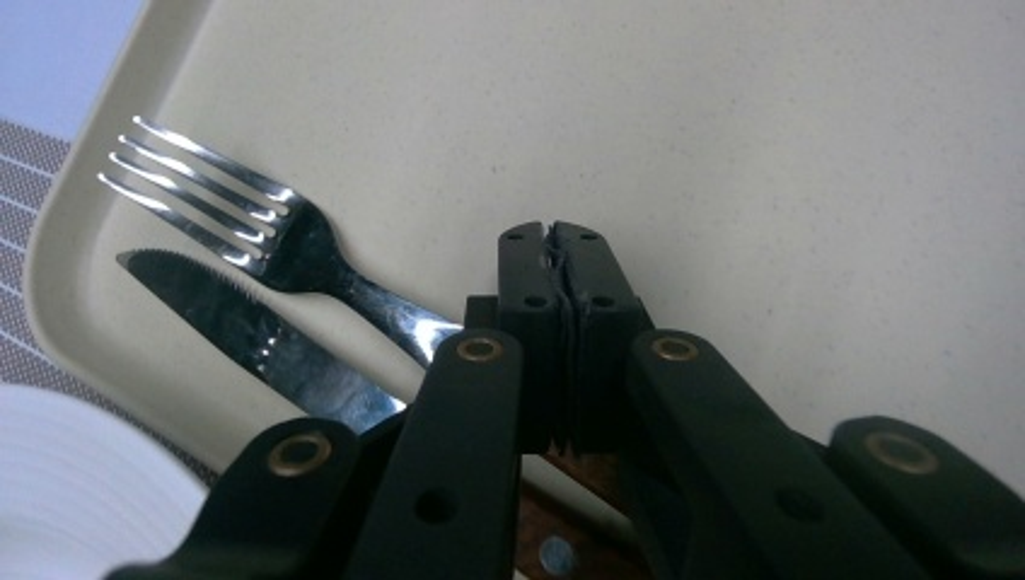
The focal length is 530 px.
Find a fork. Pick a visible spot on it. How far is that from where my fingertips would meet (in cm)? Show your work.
Where the fingertips would meet: pixel (535, 267), depth: about 10.8 cm
Fork: pixel (279, 245), depth: about 13.1 cm
Ahead = object depth - fingertip depth = 13.1 - 10.8 = 2.3 cm
Right of the fingertips: about -6.3 cm
Down from the fingertips: about -0.7 cm
Straight-line distance = sqrt(ahead^2 + right^2 + down^2) = sqrt(2.3^2 + (-6.3)^2 + (-0.7)^2) = 6.7 cm
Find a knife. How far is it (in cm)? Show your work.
Pixel: (269, 346)
Opposite edges: (238, 364), (274, 313)
Apparent size = sqrt((274 - 238)^2 + (364 - 313)^2) = 62 px
True size: about 1.5 cm
Distance from the camera = focal length * true size / apparent size = 530 * 1.5 / 62 = 12.8 cm
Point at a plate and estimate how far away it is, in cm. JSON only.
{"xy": [100, 499], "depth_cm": 9.7}
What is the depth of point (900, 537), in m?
0.052
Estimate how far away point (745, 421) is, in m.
0.061
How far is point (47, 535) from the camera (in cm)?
10.7
